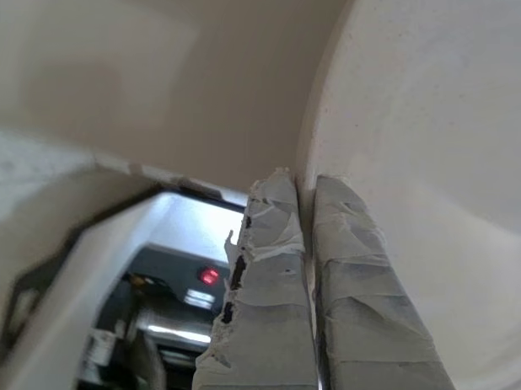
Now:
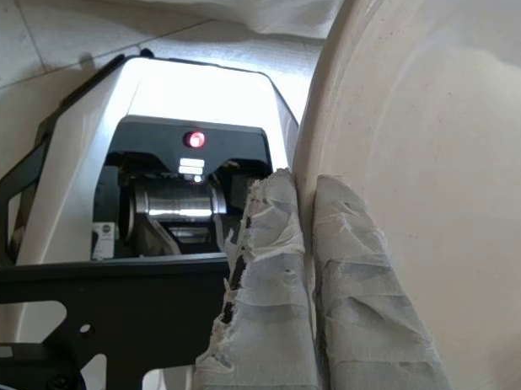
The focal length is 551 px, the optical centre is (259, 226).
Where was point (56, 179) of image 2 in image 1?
[69, 287]
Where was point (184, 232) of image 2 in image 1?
[175, 357]
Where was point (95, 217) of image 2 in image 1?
[97, 325]
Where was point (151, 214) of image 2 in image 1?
[151, 331]
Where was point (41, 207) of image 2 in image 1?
[48, 309]
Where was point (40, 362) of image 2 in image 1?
out of view
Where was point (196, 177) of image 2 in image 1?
[202, 308]
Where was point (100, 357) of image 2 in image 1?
out of view
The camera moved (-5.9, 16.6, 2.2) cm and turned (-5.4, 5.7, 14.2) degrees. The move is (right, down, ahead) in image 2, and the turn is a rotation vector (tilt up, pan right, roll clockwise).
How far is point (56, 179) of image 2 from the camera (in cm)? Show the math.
Match in image 1: (69, 287)
Lens distortion: small
With the camera's turn undone = (69, 287) rotated by (5.4, -5.7, -14.2) degrees = (23, 289)
Disparity in y = 289 - 179 = 110 px
Pixels from centre = 289 - 226 = 63 px
Depth = (focal length * move down - pixels from centre * move ahead) / disparity = (551 * 16.6 - 63 * 2.2) / 110 = (9146.6 - 138.6) / 110 = 9008 / 110 = 81.9 cm
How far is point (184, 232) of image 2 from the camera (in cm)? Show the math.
Match in image 1: (175, 357)
Lens distortion: small
With the camera's turn undone = (175, 357) rotated by (5.4, -5.7, -14.2) degrees = (149, 329)
Disparity in y = 329 - 232 = 97 px
Pixels from centre = 329 - 226 = 103 px
Depth = (focal length * move down - pixels from centre * move ahead) / disparity = (551 * 16.6 - 103 * 2.2) / 97 = (9146.6 - 226.6) / 97 = 8920 / 97 = 92.0 cm
